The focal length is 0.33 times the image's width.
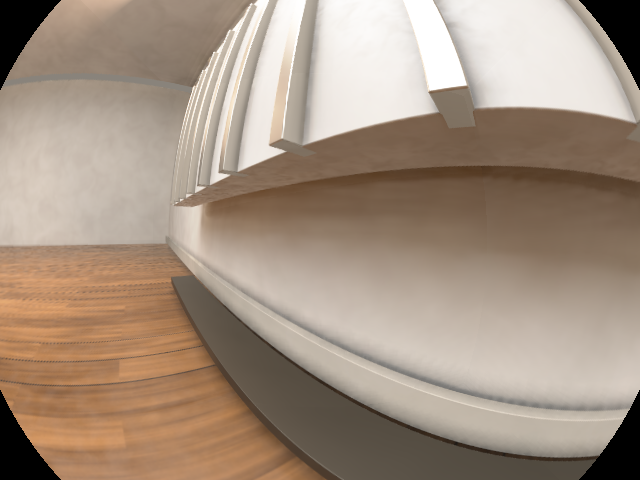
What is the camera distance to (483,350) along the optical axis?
216mm

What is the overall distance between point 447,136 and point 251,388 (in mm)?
474

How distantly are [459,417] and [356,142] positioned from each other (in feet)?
1.30

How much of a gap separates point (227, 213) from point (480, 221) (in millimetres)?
834

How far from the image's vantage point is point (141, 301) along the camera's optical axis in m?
0.71

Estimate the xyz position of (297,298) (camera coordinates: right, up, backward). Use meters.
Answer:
(-0.054, -0.141, -0.500)

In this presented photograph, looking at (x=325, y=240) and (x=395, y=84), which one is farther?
(x=325, y=240)

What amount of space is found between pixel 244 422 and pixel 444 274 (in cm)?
44.0

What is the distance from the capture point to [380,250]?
0.35 m

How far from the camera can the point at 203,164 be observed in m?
0.40

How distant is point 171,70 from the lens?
1.93 metres

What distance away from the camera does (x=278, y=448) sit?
0.762ft

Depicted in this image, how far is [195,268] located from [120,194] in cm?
267.2

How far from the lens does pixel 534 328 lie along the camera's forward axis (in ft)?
0.54

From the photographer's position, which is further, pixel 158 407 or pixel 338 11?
pixel 158 407

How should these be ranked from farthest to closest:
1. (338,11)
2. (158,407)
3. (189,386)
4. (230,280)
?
(230,280)
(189,386)
(158,407)
(338,11)

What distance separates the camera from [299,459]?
8.37 inches

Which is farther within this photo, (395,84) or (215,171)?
(215,171)

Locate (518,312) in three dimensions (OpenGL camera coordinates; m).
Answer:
(0.269, -0.098, -0.187)

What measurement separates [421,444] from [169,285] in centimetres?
130.2

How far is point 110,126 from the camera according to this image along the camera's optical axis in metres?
1.80

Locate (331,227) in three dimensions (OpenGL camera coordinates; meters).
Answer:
(0.023, 0.025, -0.423)

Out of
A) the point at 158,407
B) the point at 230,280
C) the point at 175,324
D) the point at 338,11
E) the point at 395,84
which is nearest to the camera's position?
the point at 395,84
